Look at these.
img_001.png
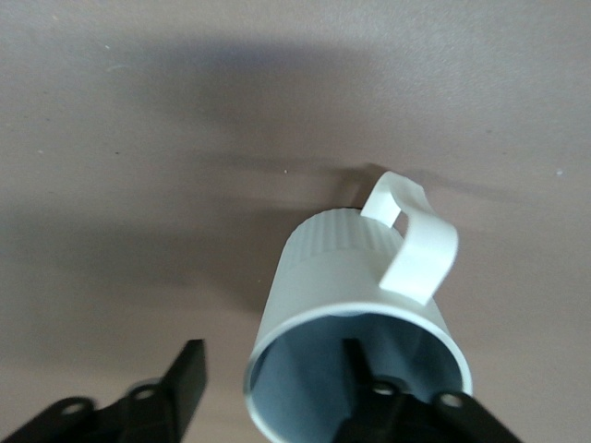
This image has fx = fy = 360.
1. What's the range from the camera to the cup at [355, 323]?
21.0 centimetres
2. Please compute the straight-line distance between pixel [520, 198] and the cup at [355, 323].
11.5 centimetres
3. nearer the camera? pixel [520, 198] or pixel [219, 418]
Pixel [520, 198]
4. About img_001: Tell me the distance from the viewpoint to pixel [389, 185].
17.6 centimetres
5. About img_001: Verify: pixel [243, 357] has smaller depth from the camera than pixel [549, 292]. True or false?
False
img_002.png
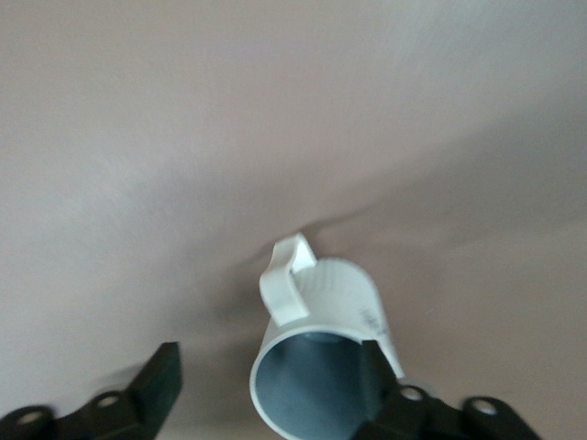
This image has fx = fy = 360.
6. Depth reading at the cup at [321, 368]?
23.4 centimetres
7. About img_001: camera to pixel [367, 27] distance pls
16.9 centimetres
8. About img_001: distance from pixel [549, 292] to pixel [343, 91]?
17.4 centimetres
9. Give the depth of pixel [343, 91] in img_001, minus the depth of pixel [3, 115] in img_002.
-7.5 centimetres
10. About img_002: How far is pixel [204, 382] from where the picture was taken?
31.5 centimetres
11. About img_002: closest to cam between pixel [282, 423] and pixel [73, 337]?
Pixel [282, 423]
